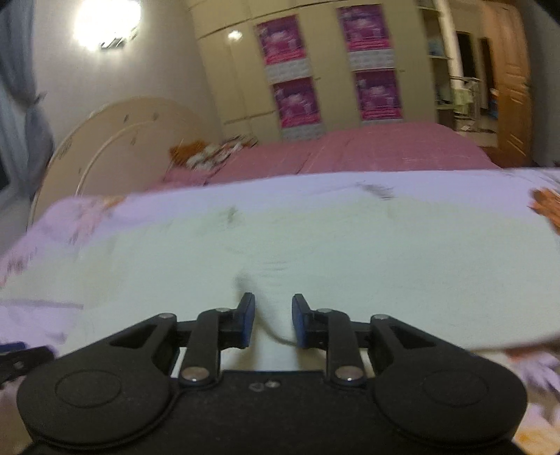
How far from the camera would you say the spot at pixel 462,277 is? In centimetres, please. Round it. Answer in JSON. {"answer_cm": 17}
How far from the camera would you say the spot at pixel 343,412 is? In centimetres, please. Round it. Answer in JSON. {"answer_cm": 5}
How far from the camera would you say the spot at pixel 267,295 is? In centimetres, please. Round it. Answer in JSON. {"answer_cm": 18}
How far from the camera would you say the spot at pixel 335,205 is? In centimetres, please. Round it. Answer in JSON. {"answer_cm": 30}
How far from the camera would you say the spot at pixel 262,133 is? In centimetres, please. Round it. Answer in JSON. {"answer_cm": 249}
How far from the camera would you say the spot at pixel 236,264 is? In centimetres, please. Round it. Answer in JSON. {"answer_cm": 25}
